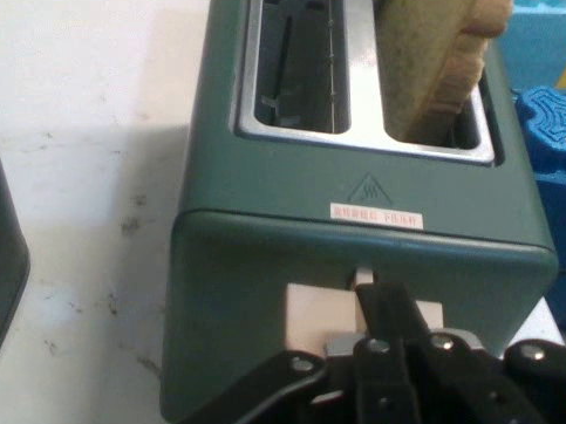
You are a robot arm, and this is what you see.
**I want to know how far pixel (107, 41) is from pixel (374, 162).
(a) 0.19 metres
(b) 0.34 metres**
b

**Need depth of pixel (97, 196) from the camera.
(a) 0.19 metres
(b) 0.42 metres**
b

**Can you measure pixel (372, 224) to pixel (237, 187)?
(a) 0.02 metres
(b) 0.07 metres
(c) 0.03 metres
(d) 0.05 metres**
d

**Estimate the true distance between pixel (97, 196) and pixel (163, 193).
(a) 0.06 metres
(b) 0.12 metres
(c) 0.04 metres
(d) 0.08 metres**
c

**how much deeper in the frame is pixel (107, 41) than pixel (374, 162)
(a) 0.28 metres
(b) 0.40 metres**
a

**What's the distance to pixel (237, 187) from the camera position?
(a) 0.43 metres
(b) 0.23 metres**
b

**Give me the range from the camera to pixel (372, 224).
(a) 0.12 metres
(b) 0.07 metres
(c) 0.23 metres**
c

